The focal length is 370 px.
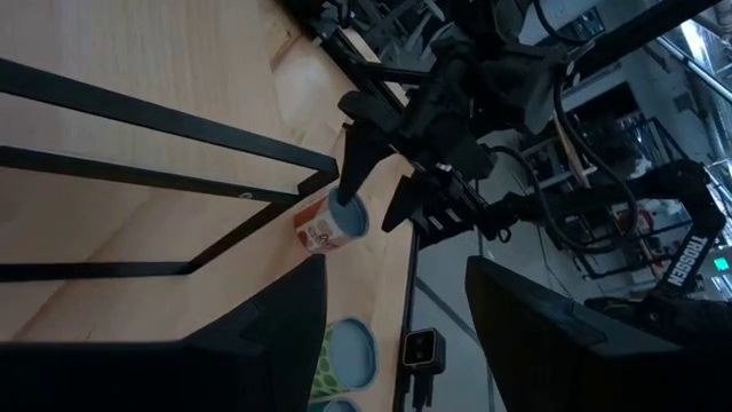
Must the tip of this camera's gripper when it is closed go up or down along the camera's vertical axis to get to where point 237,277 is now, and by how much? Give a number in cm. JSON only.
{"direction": "down", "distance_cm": 4.1}

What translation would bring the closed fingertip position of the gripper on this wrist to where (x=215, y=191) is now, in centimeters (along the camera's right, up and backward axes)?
(-8.8, 2.8, -7.8)

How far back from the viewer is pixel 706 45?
3.74 metres

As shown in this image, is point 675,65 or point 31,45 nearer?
point 31,45

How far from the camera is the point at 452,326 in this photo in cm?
226.4

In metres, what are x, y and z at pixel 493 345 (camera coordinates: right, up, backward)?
(0.030, -0.032, -0.088)

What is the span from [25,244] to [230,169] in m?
0.15

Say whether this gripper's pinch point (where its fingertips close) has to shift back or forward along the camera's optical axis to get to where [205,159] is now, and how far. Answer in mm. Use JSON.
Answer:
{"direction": "forward", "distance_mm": 69}

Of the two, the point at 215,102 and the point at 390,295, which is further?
the point at 390,295

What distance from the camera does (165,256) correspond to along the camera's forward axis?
28.5 centimetres

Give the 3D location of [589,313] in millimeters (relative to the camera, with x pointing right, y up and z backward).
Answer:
(42, -20, -70)

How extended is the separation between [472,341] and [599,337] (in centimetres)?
254.6

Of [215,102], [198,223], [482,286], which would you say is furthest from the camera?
[198,223]

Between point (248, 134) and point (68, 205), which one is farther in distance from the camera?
point (68, 205)

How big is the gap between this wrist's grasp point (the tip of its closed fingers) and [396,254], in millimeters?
451

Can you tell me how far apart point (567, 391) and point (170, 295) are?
0.929ft

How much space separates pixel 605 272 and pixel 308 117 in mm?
5169

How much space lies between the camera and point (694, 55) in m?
3.79

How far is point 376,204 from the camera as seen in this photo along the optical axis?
0.57 meters

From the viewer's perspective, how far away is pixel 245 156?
0.20 m

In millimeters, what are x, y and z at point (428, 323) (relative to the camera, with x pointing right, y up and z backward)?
(337, -636, -2075)

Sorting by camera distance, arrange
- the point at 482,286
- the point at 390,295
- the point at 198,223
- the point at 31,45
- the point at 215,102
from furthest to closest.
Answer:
the point at 390,295 → the point at 198,223 → the point at 215,102 → the point at 31,45 → the point at 482,286

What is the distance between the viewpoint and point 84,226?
251mm

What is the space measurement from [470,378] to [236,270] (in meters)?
2.20

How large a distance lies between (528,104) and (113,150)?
1.003 ft

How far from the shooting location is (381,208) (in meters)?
0.58

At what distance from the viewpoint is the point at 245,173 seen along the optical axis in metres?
0.20
